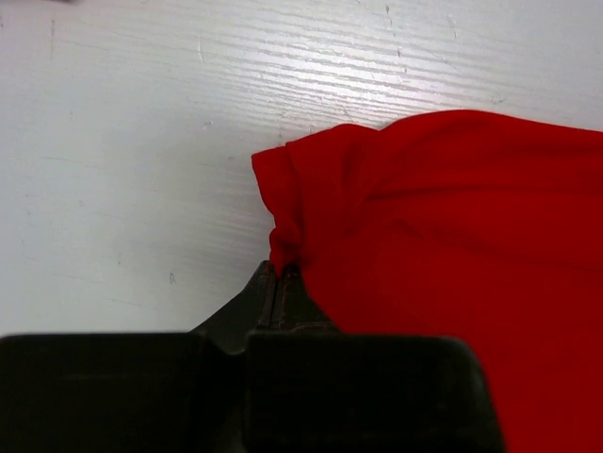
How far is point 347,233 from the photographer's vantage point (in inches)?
7.18

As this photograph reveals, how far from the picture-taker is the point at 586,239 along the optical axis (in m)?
0.174

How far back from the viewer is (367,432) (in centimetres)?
3.0

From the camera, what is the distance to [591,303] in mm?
182

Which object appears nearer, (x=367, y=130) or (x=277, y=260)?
(x=277, y=260)

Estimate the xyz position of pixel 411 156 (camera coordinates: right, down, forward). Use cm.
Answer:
(5.4, -3.4, 17.1)

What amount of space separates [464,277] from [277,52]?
14.1 centimetres

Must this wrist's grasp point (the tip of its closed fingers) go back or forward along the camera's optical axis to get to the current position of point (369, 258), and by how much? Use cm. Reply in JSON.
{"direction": "forward", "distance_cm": 3.4}

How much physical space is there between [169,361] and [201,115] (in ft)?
0.532

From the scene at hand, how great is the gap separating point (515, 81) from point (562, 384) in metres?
0.157

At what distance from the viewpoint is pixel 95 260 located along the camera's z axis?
20.1 cm

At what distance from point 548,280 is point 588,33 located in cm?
11.2

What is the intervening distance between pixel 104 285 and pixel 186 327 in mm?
51

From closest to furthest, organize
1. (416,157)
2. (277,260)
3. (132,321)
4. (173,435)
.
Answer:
(173,435) → (277,260) → (416,157) → (132,321)

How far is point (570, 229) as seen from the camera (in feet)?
0.573

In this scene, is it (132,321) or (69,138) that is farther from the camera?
(132,321)

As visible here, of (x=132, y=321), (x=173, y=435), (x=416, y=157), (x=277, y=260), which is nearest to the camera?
(x=173, y=435)

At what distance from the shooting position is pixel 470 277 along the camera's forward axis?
0.184 m

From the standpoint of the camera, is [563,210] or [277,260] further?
[563,210]

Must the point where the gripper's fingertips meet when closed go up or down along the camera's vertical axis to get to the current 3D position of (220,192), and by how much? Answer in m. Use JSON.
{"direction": "up", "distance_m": 0.035}

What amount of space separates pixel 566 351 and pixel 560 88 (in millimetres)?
130

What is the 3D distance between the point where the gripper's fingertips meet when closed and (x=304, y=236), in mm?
33

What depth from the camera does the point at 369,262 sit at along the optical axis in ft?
0.604

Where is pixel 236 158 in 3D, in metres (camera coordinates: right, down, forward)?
(-0.029, -0.035, 0.182)

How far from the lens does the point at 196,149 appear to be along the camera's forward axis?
0.597 ft

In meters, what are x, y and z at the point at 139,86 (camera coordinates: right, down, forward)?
(-0.074, -0.069, 0.176)

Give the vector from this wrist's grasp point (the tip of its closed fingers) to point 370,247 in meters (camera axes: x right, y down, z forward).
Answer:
(0.043, -0.008, 0.034)
